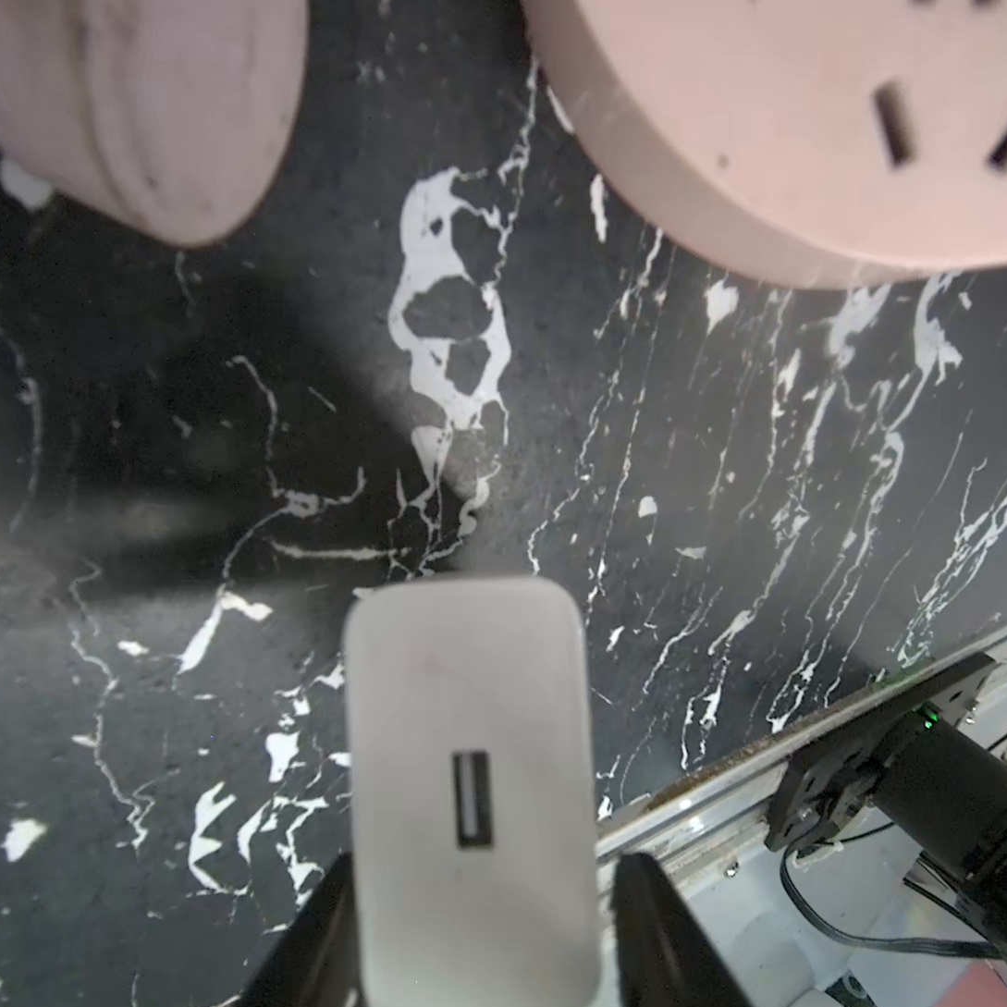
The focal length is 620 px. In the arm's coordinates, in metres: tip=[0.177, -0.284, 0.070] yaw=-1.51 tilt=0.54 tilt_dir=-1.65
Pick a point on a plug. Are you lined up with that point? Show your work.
Plug: at (470, 763)
Going straight down, the gripper lands at: (502, 886)
Error right in the image ≈ -0.004 m
Error up in the image ≈ 0.027 m
Image right, in the arm's axes = (cos(yaw), sin(yaw)) = (cos(-1.51), sin(-1.51)) = (0.061, -0.998)
Image up, in the arm's axes = (-sin(yaw), cos(yaw)) = (0.998, 0.061)
Move = error right * image right + error up * image up = -0.004 * (0.061, -0.998) + 0.027 * (0.998, 0.061) = (0.027, 0.006) m
New position = tip + move = (0.177, -0.284) + (0.027, 0.006) = (0.204, -0.278) m
Distance to move = sqrt(0.027^2 + 0.006^2) = 0.028 m
Lined up (within 0.02 m)? 0.028 >= 0.02, so no
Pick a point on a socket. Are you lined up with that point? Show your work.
Socket: at (874, 137)
Going straight down, the gripper lands at: (502, 886)
Error right in the image ≈ 0.042 m
Error up in the image ≈ 0.093 m
Image right, in the arm's axes = (cos(yaw), sin(yaw)) = (cos(-1.51), sin(-1.51)) = (0.061, -0.998)
Image up, in the arm's axes = (-sin(yaw), cos(yaw)) = (0.998, 0.061)
Move = error right * image right + error up * image up = 0.042 * (0.061, -0.998) + 0.093 * (0.998, 0.061) = (0.095, -0.036) m
New position = tip + move = (0.177, -0.284) + (0.095, -0.036) = (0.272, -0.320) m
Distance to move = sqrt(0.095^2 + (-0.036)^2) = 0.102 m
Lined up (within 0.02 m)? 0.102 >= 0.02, so no
